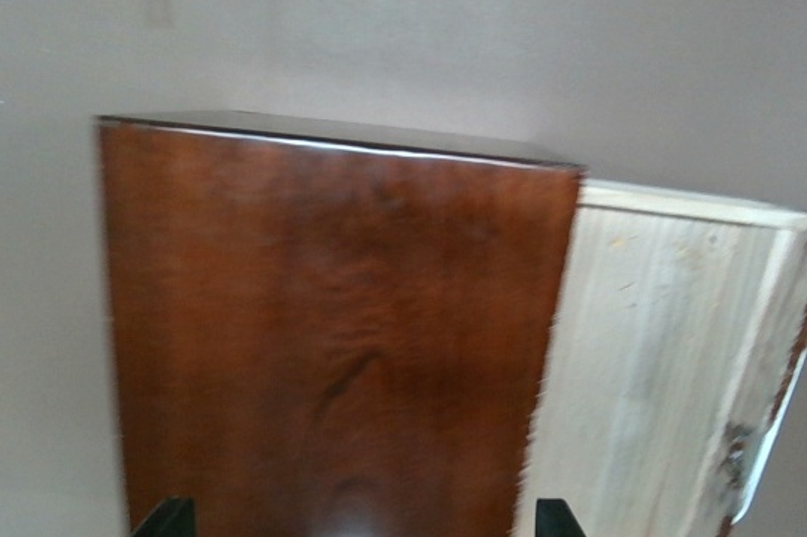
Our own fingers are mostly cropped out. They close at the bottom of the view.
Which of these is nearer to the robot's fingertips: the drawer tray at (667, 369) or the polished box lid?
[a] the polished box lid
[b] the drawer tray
a
